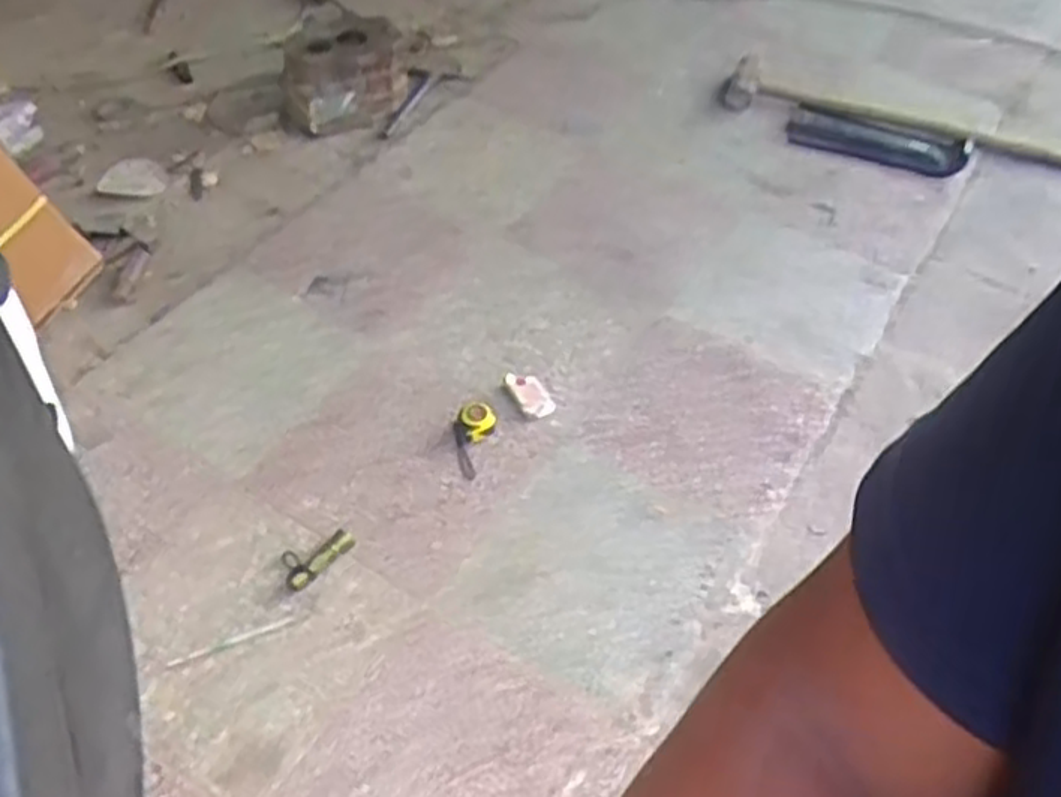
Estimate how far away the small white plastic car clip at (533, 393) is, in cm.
178.8
